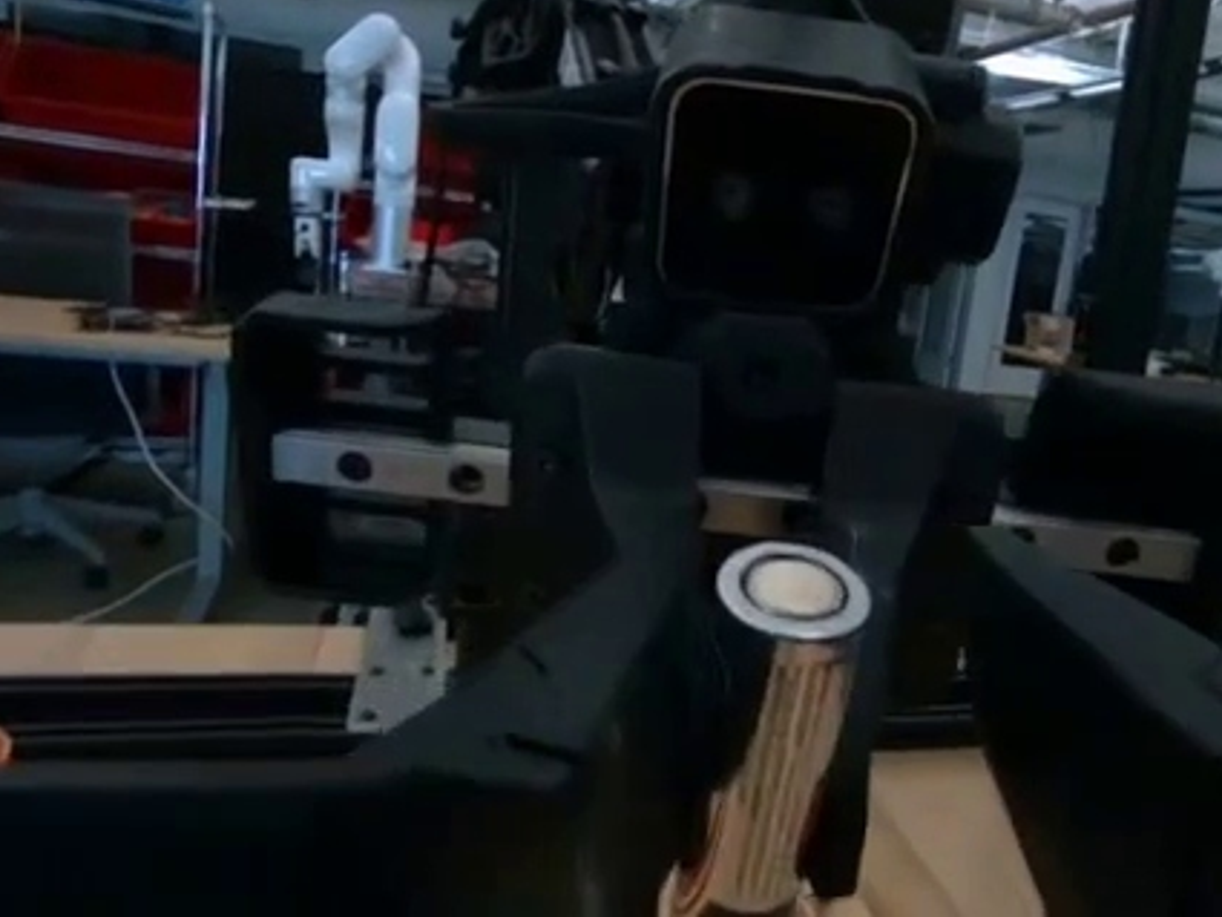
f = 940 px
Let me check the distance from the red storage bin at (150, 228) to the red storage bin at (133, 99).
The actual distance between the red storage bin at (150, 228) and the red storage bin at (133, 99) is close to 432 millimeters.
